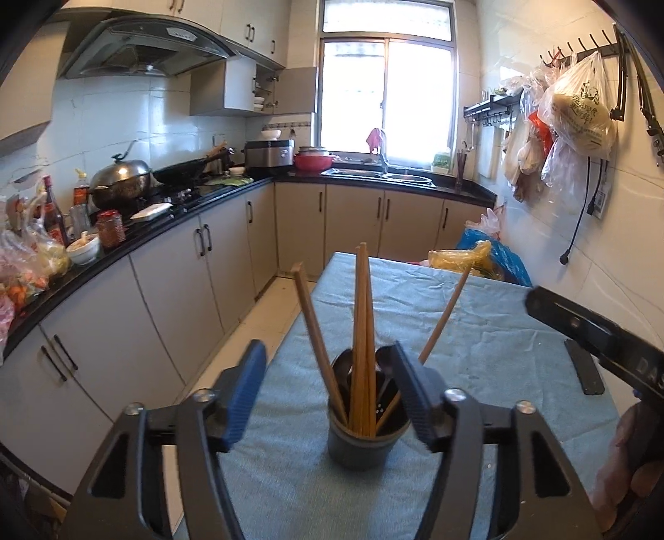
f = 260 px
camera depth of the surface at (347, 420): 22.3 centimeters.
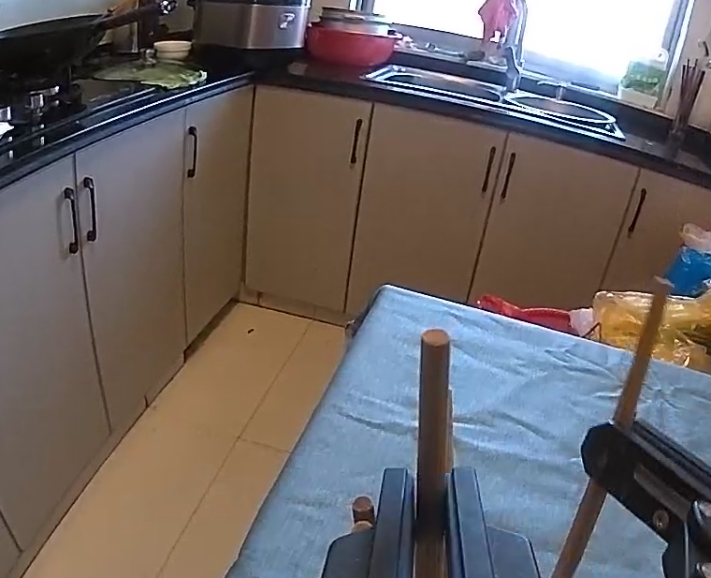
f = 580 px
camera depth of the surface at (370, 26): 170.3 centimeters.
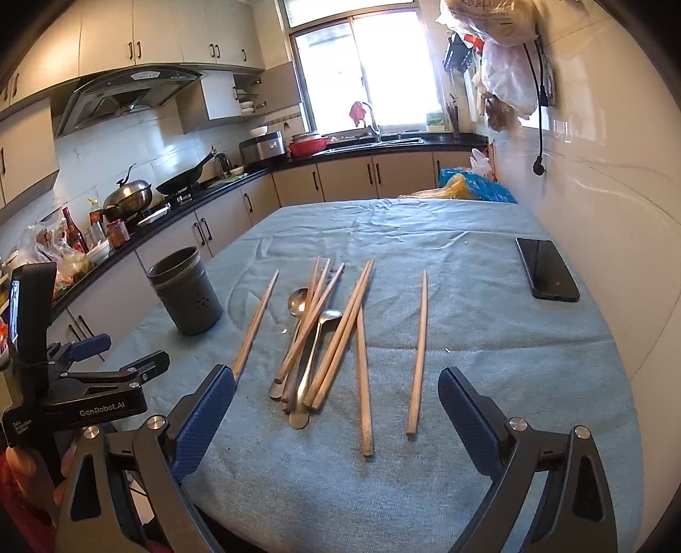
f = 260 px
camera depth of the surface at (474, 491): 11.9 centimeters.
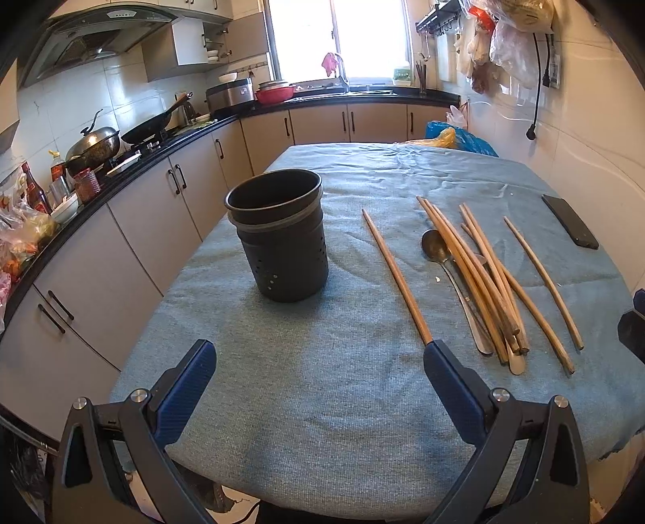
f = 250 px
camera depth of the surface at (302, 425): 14.4 centimeters.
